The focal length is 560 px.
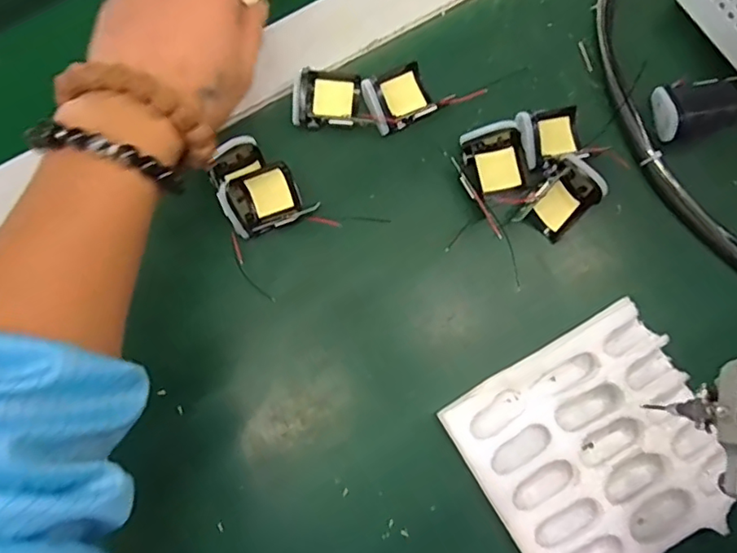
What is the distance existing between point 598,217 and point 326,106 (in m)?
0.187

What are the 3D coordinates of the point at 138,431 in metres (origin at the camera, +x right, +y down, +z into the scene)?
(-0.136, 0.091, 0.327)

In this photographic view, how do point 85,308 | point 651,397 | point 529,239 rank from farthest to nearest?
point 529,239 > point 651,397 > point 85,308

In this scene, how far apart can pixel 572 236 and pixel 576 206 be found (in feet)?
0.062

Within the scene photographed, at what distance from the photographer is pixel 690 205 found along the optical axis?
1.144ft

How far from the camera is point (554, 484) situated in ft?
1.063

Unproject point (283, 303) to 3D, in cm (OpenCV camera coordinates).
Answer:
(-5.3, 1.7, 34.5)

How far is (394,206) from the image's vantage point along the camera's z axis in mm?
357

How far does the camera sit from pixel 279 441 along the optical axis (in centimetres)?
33.4

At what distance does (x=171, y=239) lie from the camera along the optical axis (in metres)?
0.342

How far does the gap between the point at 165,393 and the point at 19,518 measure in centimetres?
15.0

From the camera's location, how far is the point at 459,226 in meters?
0.353

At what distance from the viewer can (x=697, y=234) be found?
13.87 inches

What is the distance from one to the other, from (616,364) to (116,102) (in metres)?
0.295

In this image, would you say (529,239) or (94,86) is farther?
(529,239)

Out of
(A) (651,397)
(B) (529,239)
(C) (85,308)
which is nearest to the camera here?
(C) (85,308)

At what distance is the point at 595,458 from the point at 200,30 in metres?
0.315

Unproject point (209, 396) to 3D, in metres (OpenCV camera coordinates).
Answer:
(-0.097, 0.073, 0.338)

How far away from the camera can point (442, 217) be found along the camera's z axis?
1.160 ft

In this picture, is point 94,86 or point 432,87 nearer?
point 94,86

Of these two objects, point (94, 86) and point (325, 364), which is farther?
point (325, 364)

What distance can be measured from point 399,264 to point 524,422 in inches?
4.71

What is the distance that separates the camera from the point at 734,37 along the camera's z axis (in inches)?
13.59
